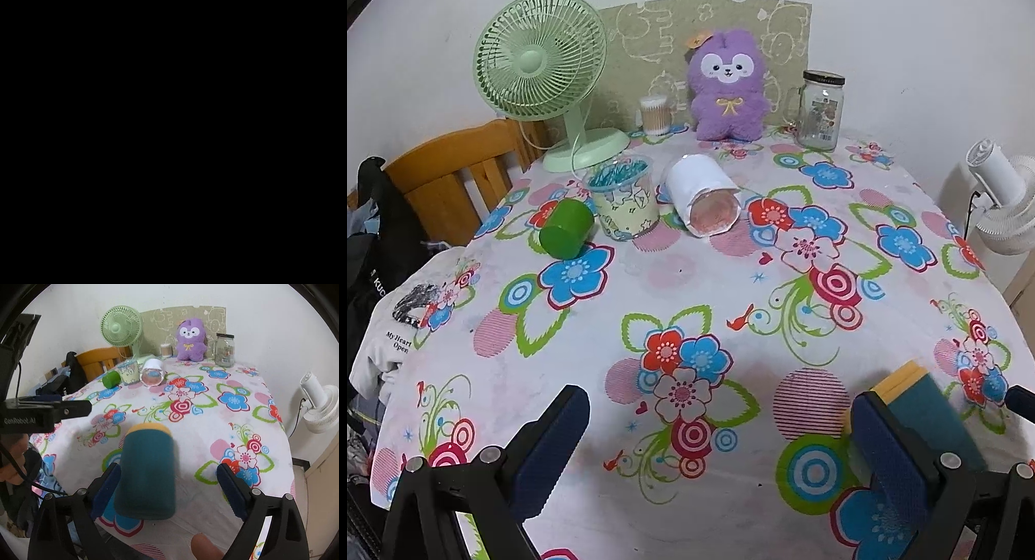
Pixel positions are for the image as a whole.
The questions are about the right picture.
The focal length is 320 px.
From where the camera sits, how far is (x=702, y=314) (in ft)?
0.862

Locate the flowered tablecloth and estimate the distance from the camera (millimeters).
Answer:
[740, 299], 269 millimeters

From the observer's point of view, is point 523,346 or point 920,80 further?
point 920,80

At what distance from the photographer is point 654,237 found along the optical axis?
0.340 metres

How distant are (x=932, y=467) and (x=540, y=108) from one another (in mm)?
558

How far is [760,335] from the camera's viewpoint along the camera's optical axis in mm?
242

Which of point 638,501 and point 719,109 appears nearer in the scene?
point 638,501

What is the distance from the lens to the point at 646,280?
29.7 centimetres

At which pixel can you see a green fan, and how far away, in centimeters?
(541,64), 33.4 centimeters

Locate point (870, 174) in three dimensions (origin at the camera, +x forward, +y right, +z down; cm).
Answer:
(43.2, 28.6, -17.6)

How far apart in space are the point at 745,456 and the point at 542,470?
14.3cm

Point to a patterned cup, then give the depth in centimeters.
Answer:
(625,205), 30.7 centimeters

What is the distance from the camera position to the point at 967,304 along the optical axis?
237mm

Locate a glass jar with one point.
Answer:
[820, 110]

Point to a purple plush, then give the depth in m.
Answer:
(727,87), 0.466 m

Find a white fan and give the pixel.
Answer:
(1017, 207)

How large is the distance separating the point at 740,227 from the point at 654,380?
0.195 meters

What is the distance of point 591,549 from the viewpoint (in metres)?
0.136

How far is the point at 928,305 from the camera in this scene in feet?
0.795

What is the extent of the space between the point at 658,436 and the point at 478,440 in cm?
15.7

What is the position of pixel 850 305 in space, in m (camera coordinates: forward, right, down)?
(0.253, 0.140, 0.022)

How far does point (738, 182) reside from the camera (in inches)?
16.29
